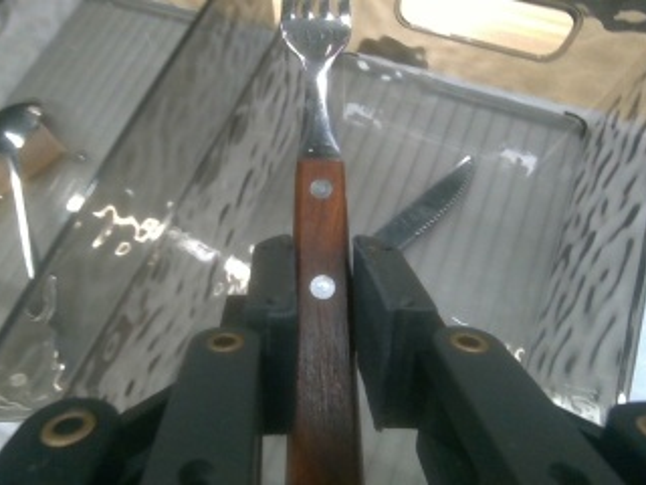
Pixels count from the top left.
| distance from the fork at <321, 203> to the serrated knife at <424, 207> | 6.0 inches |
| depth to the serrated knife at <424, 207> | 9.2 inches |
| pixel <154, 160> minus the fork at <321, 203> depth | 3.9 inches |
